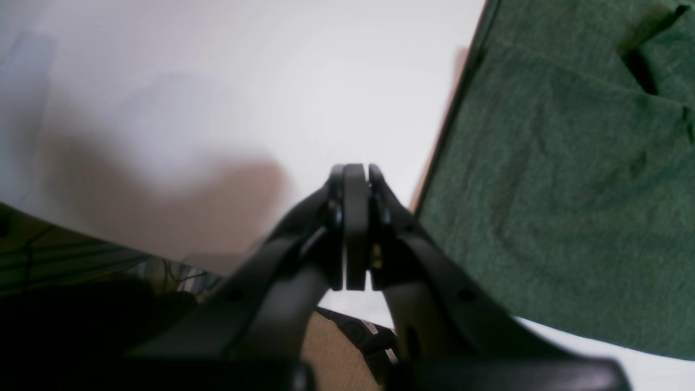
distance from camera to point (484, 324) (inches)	2.2
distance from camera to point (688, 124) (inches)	6.4
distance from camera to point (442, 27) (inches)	6.9
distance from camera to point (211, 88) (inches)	7.5
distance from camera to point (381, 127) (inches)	7.0
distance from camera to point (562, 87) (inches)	6.6
